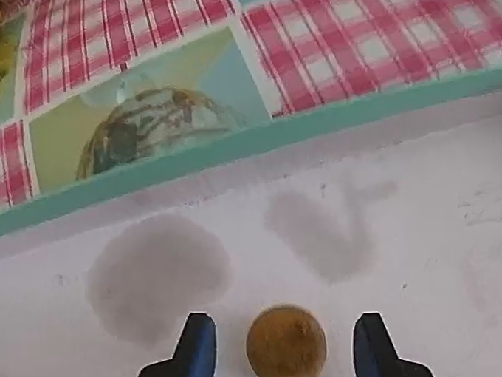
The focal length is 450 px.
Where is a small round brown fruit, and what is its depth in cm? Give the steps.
Position in the image: (286, 347)
Edges: (247, 356), (326, 338)
Apparent size = sqrt((326 - 247)^2 + (356 - 338)^2) = 81 px
True size ≈ 2.6 cm
Depth = focal length * true size / apparent size = 450 * 2.6 / 81 = 14.4 cm
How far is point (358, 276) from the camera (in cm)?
16.2
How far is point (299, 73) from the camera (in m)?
0.20
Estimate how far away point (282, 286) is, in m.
0.16
